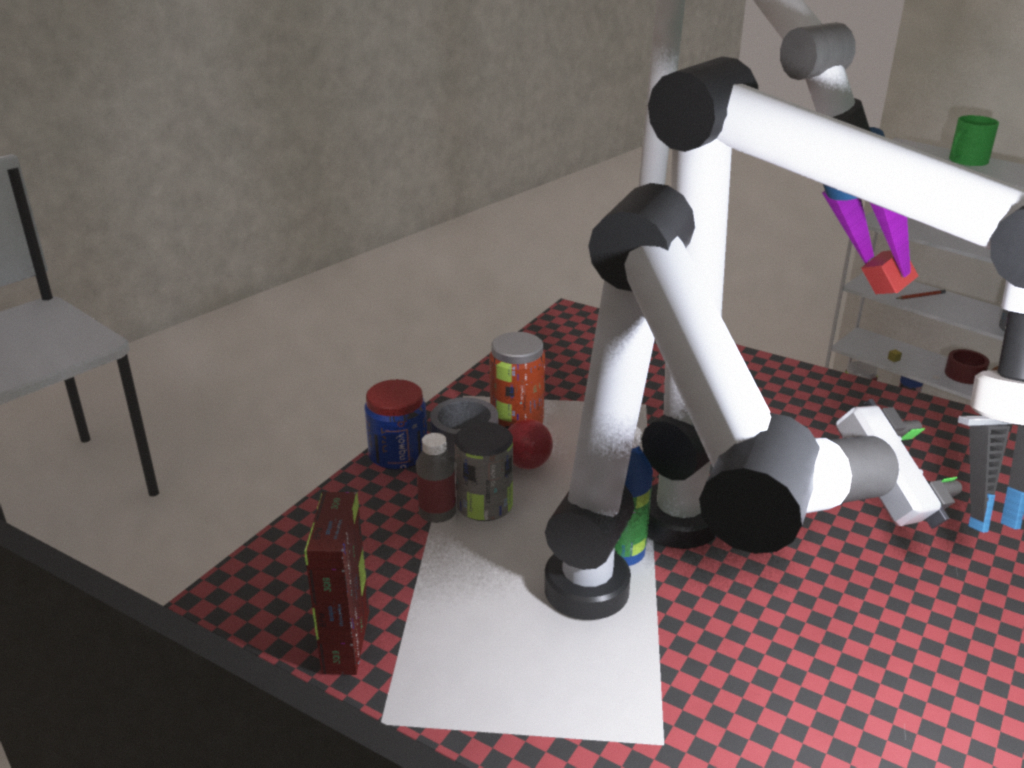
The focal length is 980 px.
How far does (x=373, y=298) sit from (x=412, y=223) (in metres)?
0.64

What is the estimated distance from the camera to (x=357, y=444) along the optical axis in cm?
284.7

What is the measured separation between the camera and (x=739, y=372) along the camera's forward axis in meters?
0.78

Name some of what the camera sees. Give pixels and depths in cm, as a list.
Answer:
- box (338, 582): 97.2 cm
- ball (530, 444): 131.5 cm

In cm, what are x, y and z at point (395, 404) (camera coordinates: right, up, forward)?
(-15.6, -2.7, 130.9)

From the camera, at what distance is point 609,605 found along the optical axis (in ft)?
3.61

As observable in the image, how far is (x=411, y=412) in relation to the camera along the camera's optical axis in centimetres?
131.8

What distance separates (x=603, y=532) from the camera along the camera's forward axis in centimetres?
103.9

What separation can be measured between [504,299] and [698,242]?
2648 millimetres

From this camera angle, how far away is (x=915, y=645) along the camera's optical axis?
42.39 inches

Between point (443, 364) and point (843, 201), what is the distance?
2.17m

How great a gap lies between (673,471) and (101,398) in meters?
2.41

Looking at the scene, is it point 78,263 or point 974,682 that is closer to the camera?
point 974,682

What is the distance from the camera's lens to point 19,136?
286.7 cm

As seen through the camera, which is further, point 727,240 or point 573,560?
point 727,240

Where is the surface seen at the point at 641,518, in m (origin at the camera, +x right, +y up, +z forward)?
(0.153, -0.159, 1.156)

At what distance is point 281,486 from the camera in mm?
2673

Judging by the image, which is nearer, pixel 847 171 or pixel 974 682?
pixel 847 171
